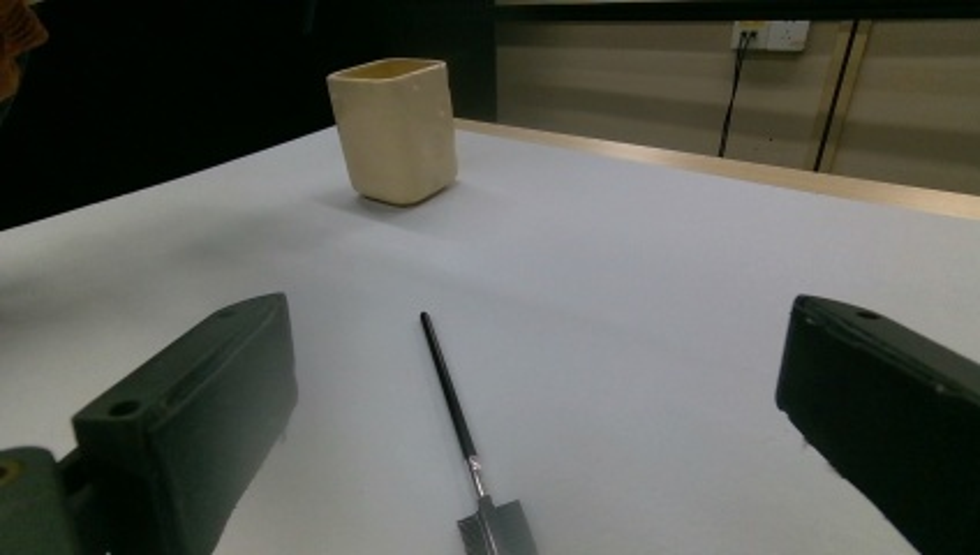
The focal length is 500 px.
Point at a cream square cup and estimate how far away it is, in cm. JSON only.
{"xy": [389, 93], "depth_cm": 38.9}
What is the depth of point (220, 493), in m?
0.067
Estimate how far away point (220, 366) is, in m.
0.067
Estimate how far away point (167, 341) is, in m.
0.308
